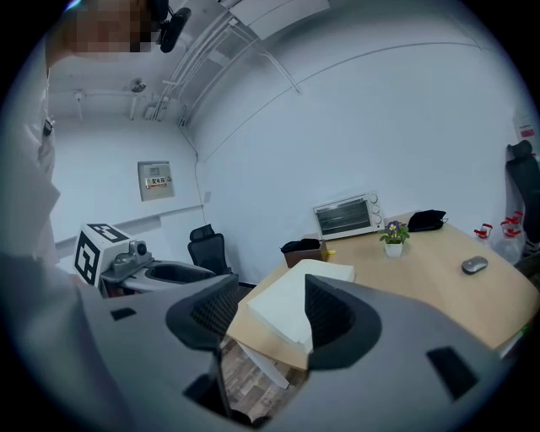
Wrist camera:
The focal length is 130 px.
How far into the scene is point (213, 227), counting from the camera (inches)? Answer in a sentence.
The depth of point (213, 227) is 77.4 inches.

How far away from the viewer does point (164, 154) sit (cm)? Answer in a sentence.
From where the picture was taken, point (164, 154) is about 143.1 centimeters away.

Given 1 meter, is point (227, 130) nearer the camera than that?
No.

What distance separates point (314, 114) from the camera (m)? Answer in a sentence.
The camera is separated from point (314, 114) by 0.879 meters.

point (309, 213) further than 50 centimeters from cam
Yes.

